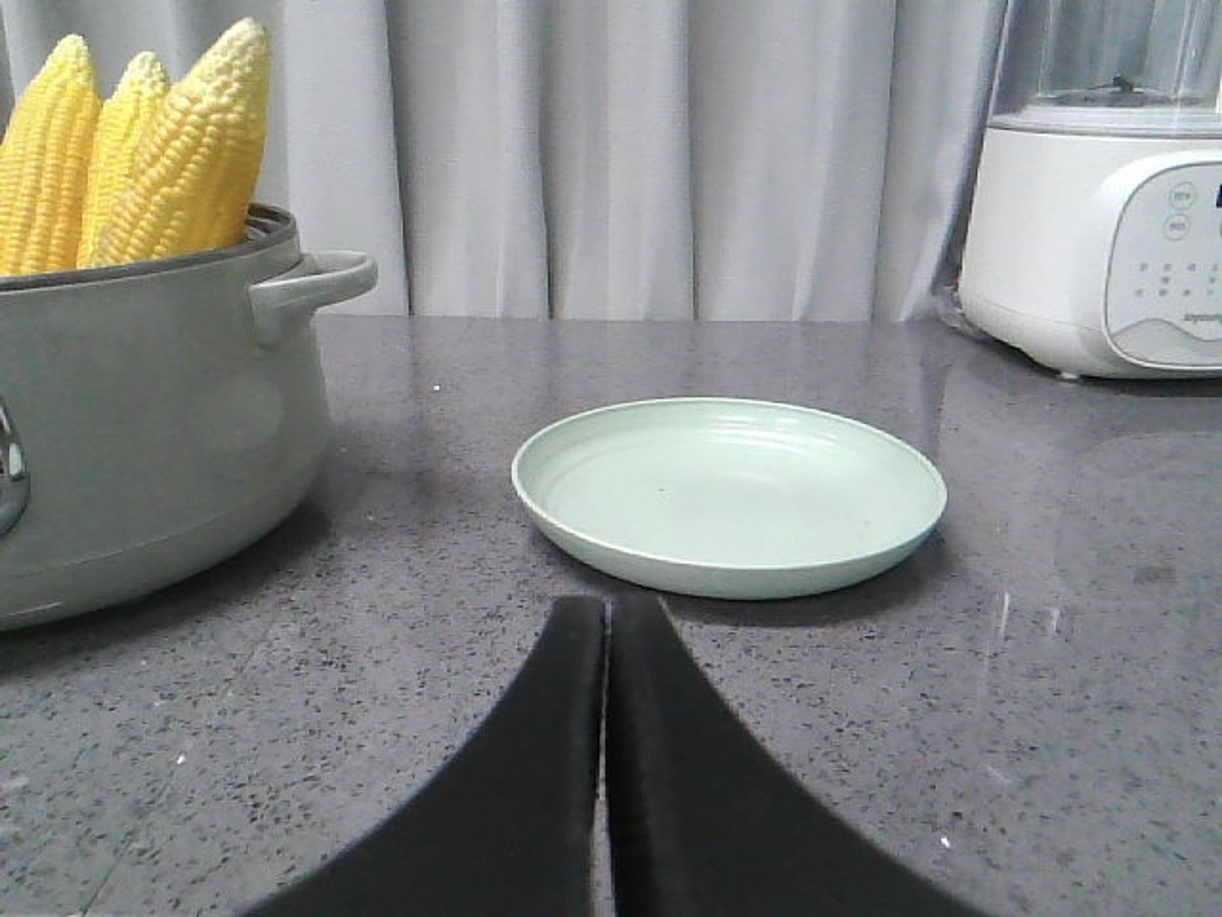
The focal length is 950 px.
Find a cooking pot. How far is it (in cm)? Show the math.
Location: (167, 428)
Endpoints: (133, 263), (221, 558)
Size in the image = √((221 − 133)² + (558 − 263)²) = 308 px
True size ≈ 12.0 cm
Depth = focal length × true size / size in the image = 950 × 12.0 / 308 = 37.0 cm
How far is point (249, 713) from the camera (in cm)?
31.9
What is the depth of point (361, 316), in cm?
84.0
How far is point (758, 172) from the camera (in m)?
0.811
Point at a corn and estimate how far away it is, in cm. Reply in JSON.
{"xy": [134, 104], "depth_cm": 46.5}
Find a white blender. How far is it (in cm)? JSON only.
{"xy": [1093, 253], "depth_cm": 61.2}
